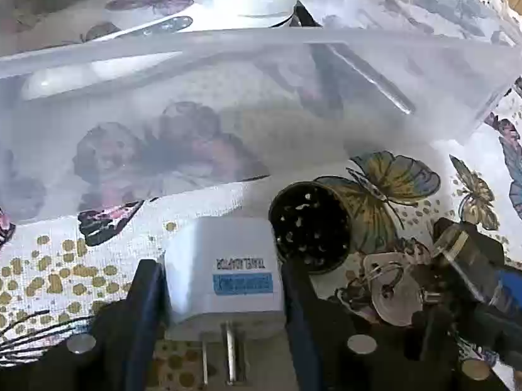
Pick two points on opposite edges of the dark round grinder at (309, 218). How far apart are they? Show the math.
Actual size ~ 3.4 cm
Endpoints: (300, 182), (323, 273)
Size in pixels = sqrt((323 - 300)**2 + (273 - 182)**2) = 94 px
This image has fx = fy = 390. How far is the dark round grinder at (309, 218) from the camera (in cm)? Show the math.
Distance = focal length * actual size / size in pixels = 390 * 3.4 / 94 = 14.1 cm
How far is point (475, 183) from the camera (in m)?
0.188
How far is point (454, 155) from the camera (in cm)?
19.6
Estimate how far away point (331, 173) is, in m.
0.170
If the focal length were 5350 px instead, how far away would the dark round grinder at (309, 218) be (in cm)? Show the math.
Distance = focal length * actual size / size in pixels = 5350 * 3.4 / 94 = 193.5 cm
